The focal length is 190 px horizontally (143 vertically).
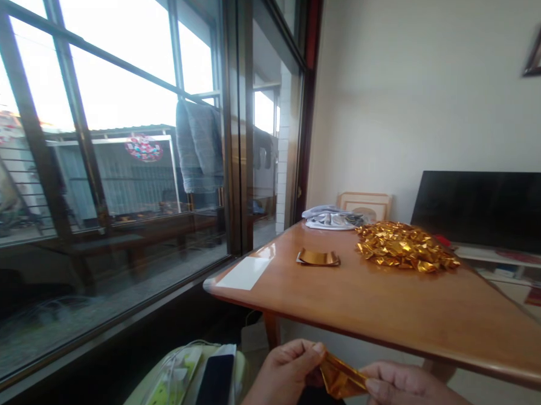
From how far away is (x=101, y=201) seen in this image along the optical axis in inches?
73.78

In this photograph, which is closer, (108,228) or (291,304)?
(291,304)

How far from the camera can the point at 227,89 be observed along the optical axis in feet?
3.07

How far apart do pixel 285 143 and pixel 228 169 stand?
976 millimetres

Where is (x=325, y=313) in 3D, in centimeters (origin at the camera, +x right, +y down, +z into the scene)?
(12.7, 33.6, 40.7)

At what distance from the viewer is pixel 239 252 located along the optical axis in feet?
3.79

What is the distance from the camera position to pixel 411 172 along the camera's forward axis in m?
1.50

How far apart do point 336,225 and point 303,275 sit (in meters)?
0.67

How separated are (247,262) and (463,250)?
1.62 meters

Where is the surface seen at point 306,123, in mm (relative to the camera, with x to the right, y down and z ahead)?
(315, -884, 1670)

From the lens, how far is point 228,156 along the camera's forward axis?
3.300ft

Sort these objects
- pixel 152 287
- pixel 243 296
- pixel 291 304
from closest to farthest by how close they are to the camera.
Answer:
pixel 291 304 → pixel 243 296 → pixel 152 287

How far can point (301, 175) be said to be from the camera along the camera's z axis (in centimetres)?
179.8

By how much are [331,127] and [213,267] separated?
6.219 feet

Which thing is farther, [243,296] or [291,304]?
[243,296]

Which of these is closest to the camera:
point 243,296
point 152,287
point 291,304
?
point 291,304

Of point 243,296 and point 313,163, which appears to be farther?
point 313,163

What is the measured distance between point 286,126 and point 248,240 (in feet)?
4.46

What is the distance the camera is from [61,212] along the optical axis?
1.67m

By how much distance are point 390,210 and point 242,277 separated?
1.55 meters

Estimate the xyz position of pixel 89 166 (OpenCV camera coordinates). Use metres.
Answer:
(-1.397, -0.368, 1.729)

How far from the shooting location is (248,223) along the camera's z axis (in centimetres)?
110.2

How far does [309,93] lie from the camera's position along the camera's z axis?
5.274 ft
